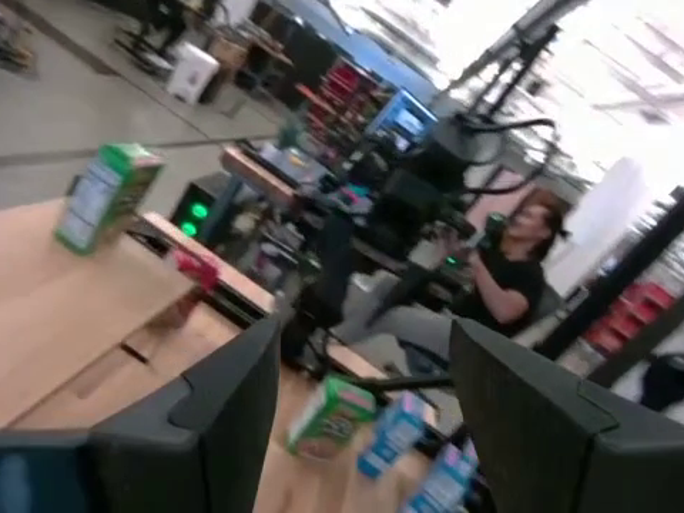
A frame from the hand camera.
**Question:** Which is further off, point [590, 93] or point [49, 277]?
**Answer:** point [590, 93]

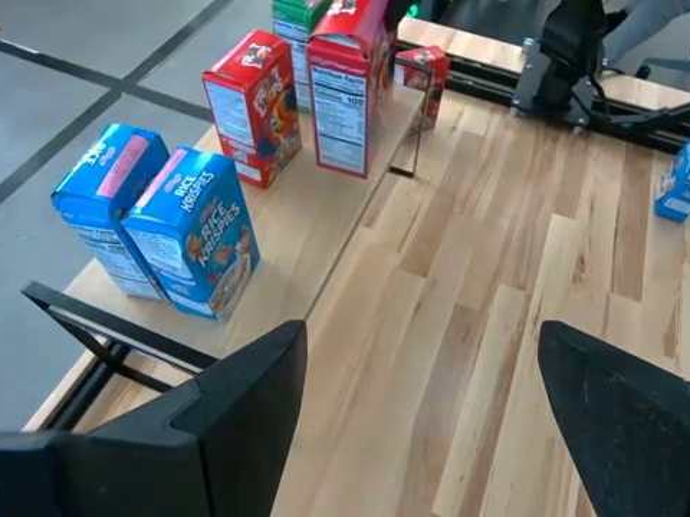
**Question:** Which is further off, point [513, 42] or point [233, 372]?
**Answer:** point [513, 42]

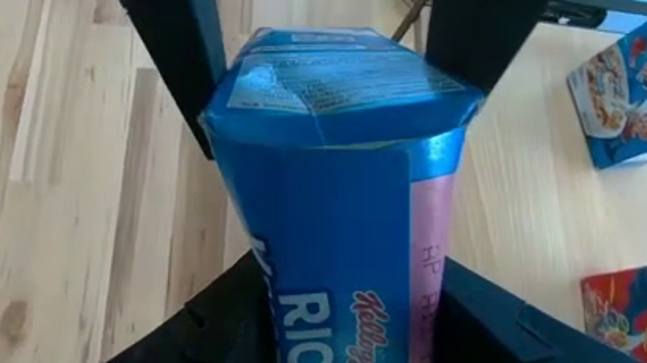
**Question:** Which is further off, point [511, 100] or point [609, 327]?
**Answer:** point [511, 100]

